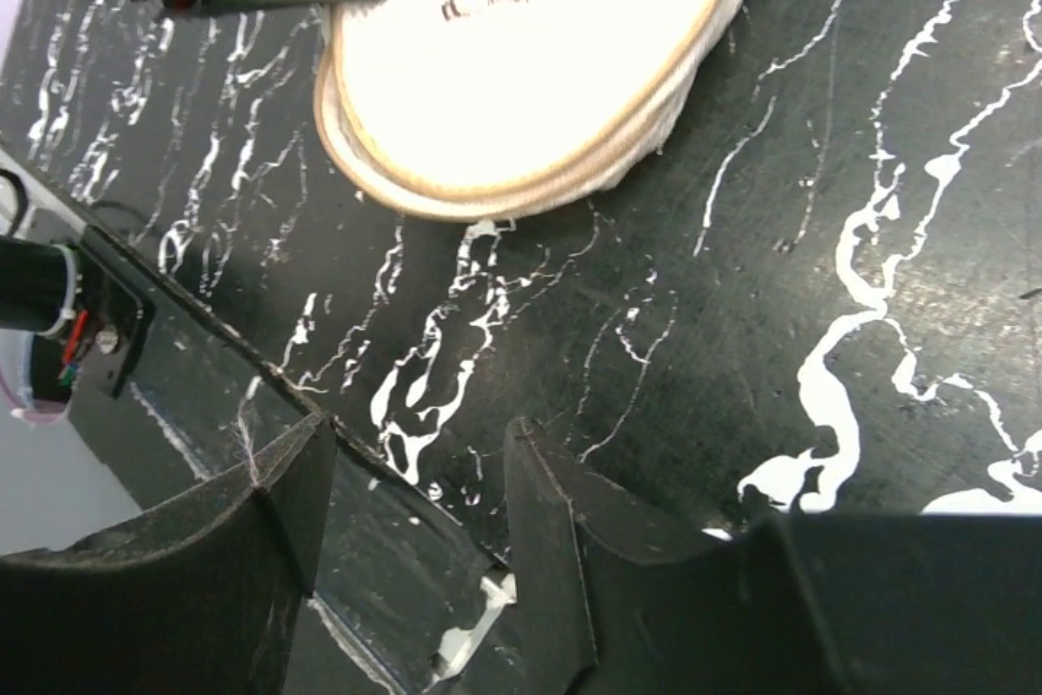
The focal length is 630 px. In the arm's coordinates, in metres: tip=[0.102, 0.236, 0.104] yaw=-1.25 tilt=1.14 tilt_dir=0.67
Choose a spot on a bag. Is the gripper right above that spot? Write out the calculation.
Bag: at (495, 102)
Where the gripper would land: (579, 433)
Offset right in the image: about -0.011 m
Offset up in the image: about 0.114 m
Image right, in the arm's axes = (cos(yaw), sin(yaw)) = (cos(-1.25), sin(-1.25)) = (0.315, -0.949)
Image up, in the arm's axes = (-sin(yaw), cos(yaw)) = (0.949, 0.315)
Move = offset right * image right + offset up * image up = -0.011 * (0.315, -0.949) + 0.114 * (0.949, 0.315) = (0.105, 0.046) m
Target = tip + move = (0.102, 0.236) + (0.105, 0.046) = (0.207, 0.282) m
Distance to move = sqrt(0.105^2 + 0.046^2) = 0.115 m
Lined up (within 0.02 m)? 0.115 >= 0.02, so no
